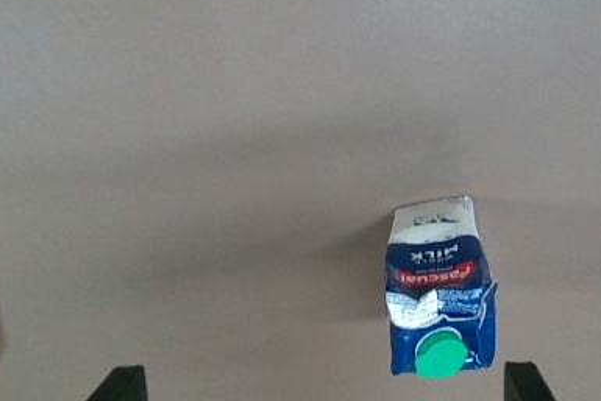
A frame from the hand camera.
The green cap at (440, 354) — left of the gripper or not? No.
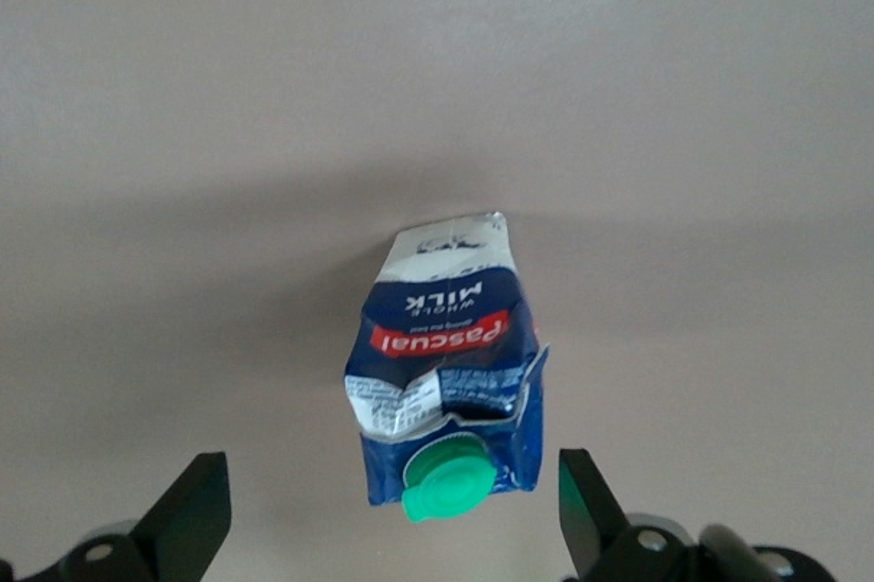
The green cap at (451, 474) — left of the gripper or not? No.
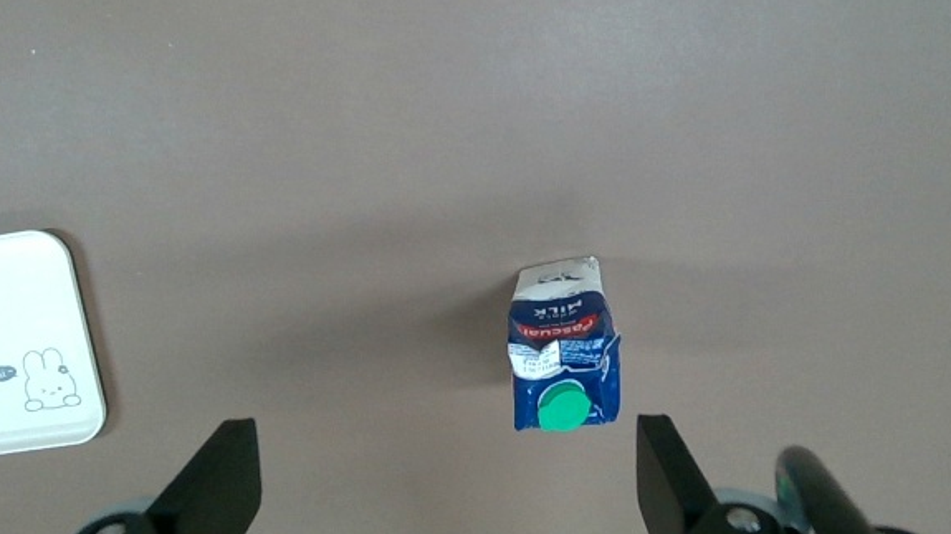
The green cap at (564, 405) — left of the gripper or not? No.
